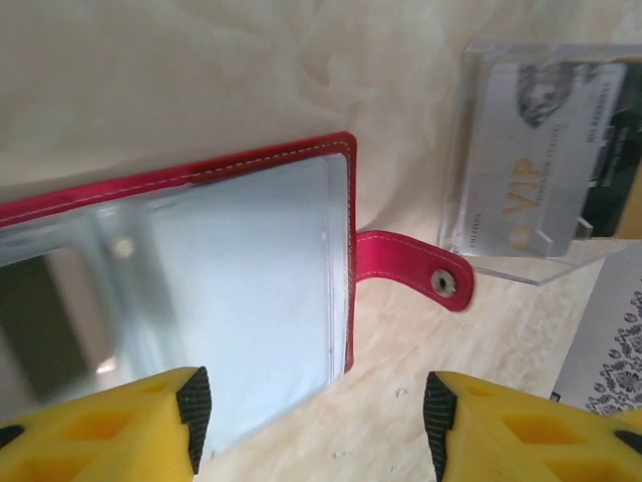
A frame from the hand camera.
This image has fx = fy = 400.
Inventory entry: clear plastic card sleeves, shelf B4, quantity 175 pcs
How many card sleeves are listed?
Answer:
175 pcs
Depth to the card holder @ <252, 261>, please. (Unit: centimeters) Format: JSON
Answer:
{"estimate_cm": 11.4}
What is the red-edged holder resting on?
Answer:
It is resting on a pale, marbled surface.
Is the pale table @ <202, 81> nearer to the camera than the grey-silver card @ <522, 171>, or the other way round? Format: JSON
Answer:
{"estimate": "pale table"}
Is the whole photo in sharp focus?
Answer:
No, parts of it are blurry, such as the left side and the cards at the upper right.
Give me the depth of the spot at pixel <361, 427>. (Unit: centimeters) Format: JSON
Answer:
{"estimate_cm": 21.3}
So how far is the spot at pixel <361, 427> from the pale table @ <202, 81>? (Unit: centimeters) Format: JSON
Answer:
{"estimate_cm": 18.9}
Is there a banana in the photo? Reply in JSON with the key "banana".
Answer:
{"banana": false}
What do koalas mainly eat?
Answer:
Koalas mainly eat eucalyptus leaves.
